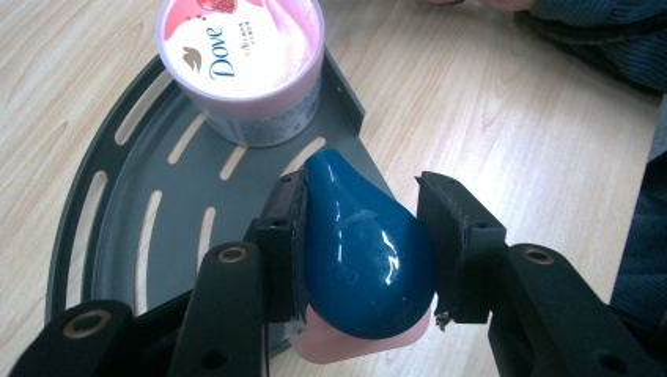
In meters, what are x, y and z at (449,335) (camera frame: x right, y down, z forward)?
(0.078, 0.098, 0.225)

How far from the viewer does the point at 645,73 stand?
0.26m

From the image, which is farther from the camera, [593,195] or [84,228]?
[593,195]

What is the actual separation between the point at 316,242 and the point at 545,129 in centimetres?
25.2

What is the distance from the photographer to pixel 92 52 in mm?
266

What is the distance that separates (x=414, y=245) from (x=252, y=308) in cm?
4.9

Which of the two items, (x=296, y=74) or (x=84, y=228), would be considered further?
(x=84, y=228)

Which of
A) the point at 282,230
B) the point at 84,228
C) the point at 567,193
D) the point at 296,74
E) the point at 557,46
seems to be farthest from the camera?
the point at 557,46

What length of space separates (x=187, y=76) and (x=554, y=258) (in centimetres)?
18.5

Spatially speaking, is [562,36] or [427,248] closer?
[427,248]

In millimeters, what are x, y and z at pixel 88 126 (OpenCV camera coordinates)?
(-180, -46, 250)

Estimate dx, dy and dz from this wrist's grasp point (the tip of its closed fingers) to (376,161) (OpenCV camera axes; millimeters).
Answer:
(22, -27, 141)

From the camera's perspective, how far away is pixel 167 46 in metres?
0.19

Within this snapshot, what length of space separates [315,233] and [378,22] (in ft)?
0.81

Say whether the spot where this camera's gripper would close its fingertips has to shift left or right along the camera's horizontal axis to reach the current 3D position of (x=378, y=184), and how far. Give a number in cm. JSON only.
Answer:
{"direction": "right", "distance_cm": 2.3}

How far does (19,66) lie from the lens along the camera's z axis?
26.0cm

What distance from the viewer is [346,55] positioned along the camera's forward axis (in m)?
0.28

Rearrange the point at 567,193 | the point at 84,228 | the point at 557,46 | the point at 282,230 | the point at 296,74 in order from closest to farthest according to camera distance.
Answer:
the point at 282,230 < the point at 296,74 < the point at 84,228 < the point at 567,193 < the point at 557,46

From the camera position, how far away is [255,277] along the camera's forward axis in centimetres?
6.6

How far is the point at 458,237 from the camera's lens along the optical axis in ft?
0.26

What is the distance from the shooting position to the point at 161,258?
22.7cm

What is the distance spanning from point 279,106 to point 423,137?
119 millimetres

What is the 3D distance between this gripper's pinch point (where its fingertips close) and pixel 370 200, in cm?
1.6

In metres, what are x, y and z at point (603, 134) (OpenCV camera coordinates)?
(0.216, -0.043, 0.269)

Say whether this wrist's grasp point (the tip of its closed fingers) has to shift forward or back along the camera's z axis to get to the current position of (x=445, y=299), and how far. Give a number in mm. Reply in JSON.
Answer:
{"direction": "back", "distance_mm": 28}

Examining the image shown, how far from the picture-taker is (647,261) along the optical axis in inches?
11.86

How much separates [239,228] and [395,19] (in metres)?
0.21
